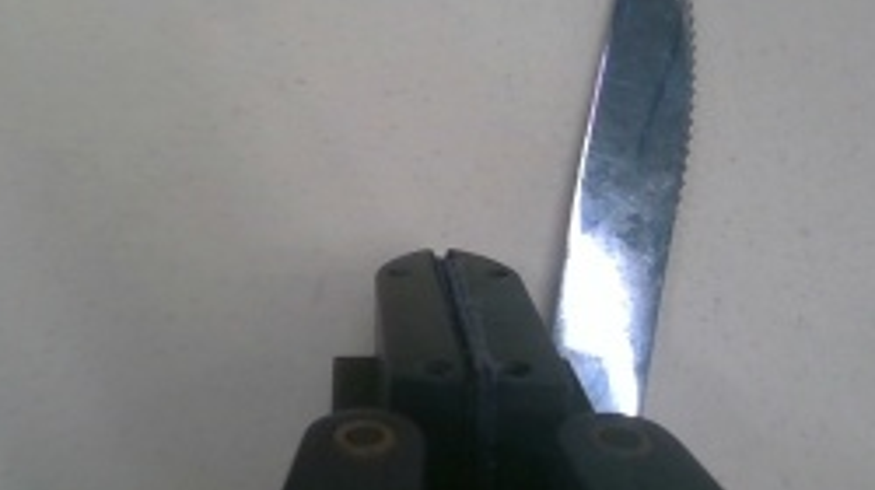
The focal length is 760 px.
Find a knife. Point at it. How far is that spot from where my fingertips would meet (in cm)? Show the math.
Where the fingertips would meet: at (429, 327), depth ≈ 11.2 cm
Knife: at (635, 141), depth ≈ 11.7 cm
Forward = object depth - fingertip depth = 11.7 - 11.2 = 0.5 cm
Right of the fingertips ≈ 3.2 cm
Down from the fingertips ≈ -2.8 cm
Straight-line distance = √(forward² + right² + down²) = √(0.5² + 3.2² + (-2.8)²) = 4.3 cm
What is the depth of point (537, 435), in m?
0.078
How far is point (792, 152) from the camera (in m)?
0.113
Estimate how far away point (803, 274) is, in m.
0.110
